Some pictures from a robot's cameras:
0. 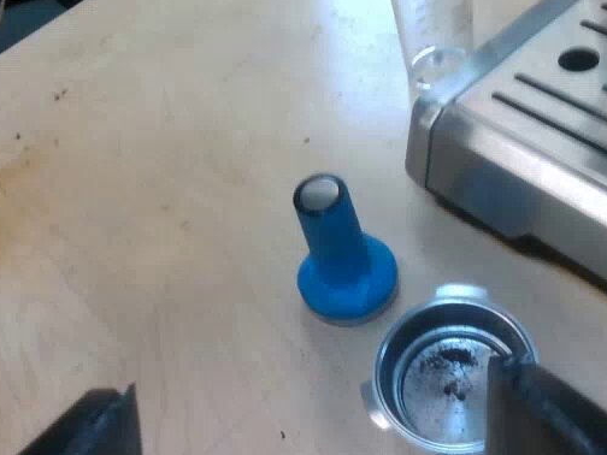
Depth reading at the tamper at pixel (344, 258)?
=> It's about 34.1 centimetres away.
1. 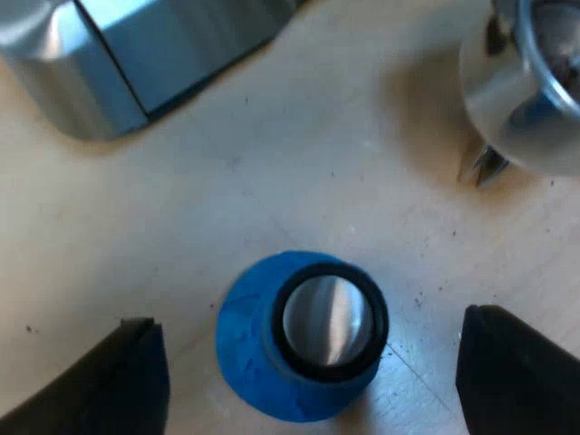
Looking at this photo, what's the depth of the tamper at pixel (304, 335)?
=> It's 10.8 centimetres away.
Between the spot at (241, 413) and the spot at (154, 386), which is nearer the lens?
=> Pretty sure it's the spot at (154, 386).
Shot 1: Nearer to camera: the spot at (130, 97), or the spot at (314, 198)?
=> The spot at (130, 97), I think.
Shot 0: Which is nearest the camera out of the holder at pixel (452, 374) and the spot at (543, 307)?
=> Going with the holder at pixel (452, 374).
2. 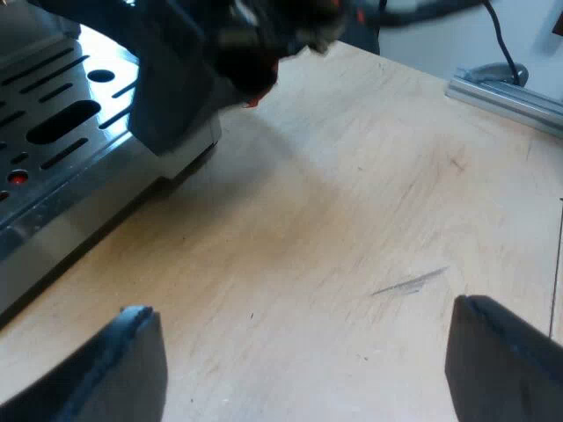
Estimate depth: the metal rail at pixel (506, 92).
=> It's about 55.8 centimetres away.
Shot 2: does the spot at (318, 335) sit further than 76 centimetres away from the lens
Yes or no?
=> no
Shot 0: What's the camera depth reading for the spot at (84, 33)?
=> Looks like 60.1 centimetres.
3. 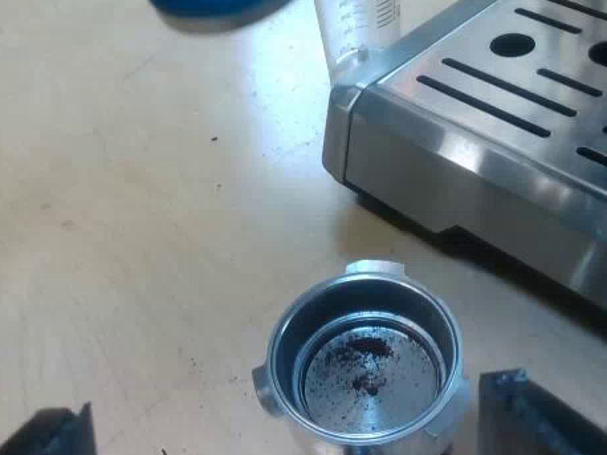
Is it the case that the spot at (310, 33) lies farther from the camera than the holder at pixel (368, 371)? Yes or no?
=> yes
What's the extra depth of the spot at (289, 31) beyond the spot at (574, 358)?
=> Close to 20.4 centimetres.
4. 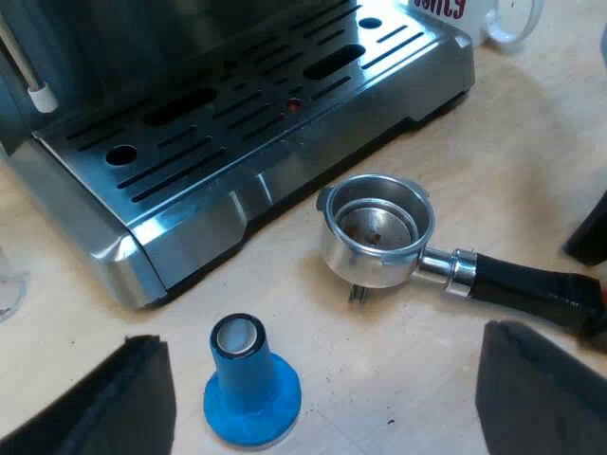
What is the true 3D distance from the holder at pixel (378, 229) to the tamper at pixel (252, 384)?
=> Approximately 11.5 centimetres.
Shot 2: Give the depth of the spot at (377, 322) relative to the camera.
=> The camera is 33.7 centimetres from the spot at (377, 322).
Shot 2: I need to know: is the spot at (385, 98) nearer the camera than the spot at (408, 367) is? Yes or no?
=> no
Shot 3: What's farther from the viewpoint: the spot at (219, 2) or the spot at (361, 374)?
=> The spot at (361, 374) is further away.
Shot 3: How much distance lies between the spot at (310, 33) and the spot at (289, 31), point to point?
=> Roughly 1.5 centimetres in a straight line.
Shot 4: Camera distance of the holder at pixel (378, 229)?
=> Close to 32.7 centimetres.
